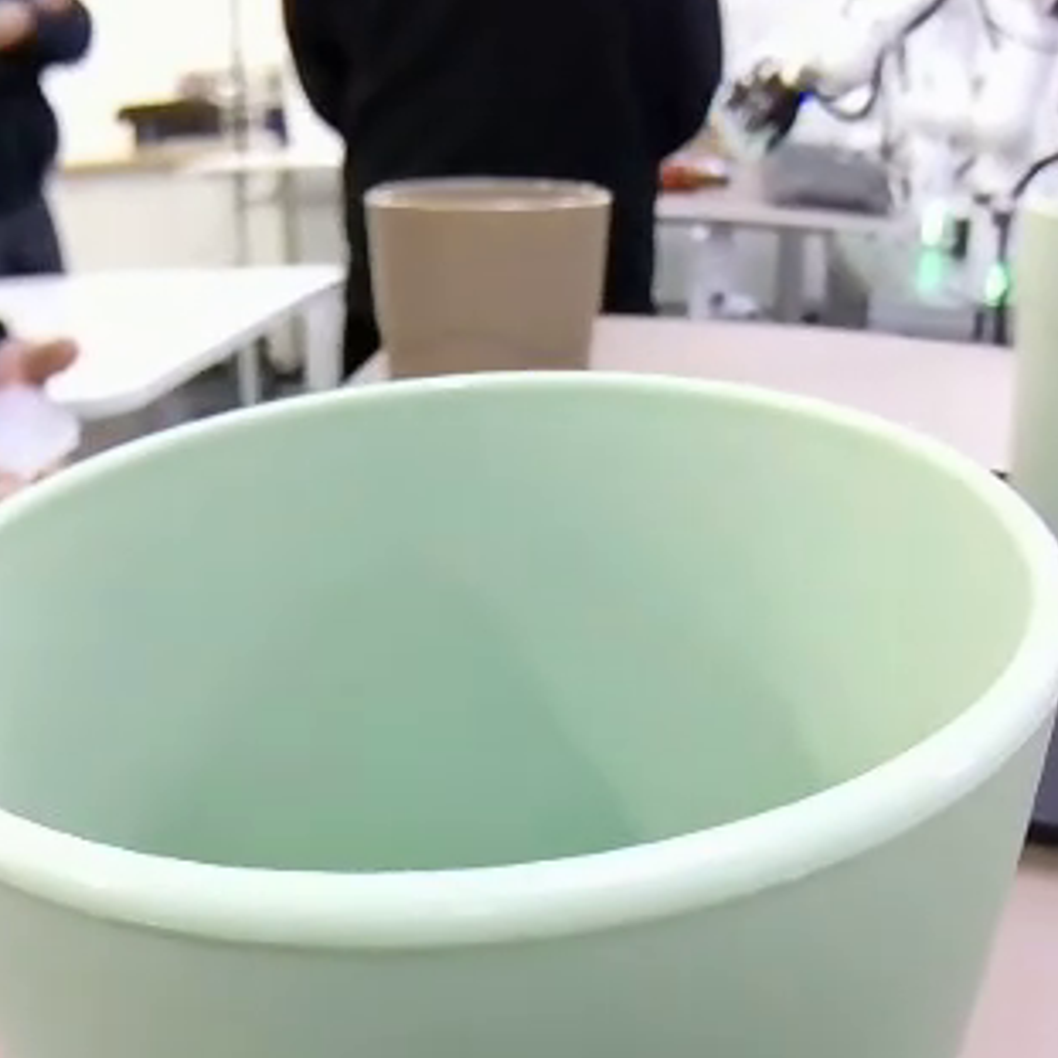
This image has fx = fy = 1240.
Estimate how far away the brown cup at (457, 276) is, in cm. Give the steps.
True size ≈ 8.1 cm
Endpoints: (371, 280), (602, 270)
Size in pixels = √((602 - 371)² + (280 - 270)²) = 231 px
Depth = focal length × true size / size in pixels = 1240 × 8.1 / 231 = 43.5 cm
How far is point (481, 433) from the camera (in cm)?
11.0
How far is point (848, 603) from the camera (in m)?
0.099
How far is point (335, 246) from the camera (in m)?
3.593
